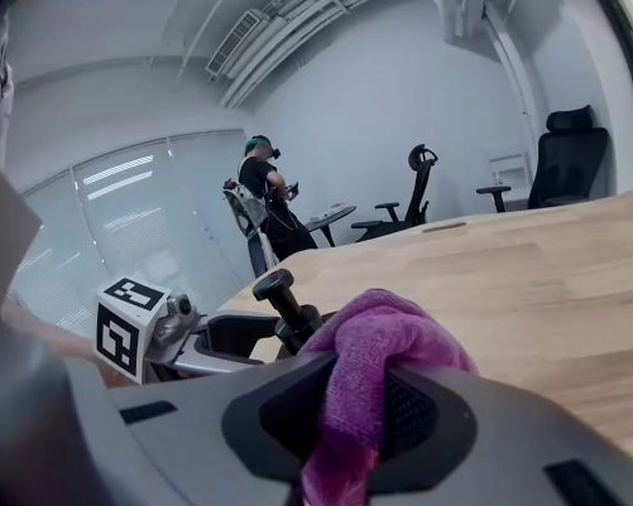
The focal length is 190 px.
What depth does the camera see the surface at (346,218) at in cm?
243 cm
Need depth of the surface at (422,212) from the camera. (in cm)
127 cm
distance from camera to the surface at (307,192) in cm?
260 cm
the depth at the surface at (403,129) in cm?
160 cm
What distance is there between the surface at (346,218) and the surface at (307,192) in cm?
67 cm
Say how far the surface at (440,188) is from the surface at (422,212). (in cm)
70 cm
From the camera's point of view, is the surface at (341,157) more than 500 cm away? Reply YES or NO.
NO
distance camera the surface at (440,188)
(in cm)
164 cm
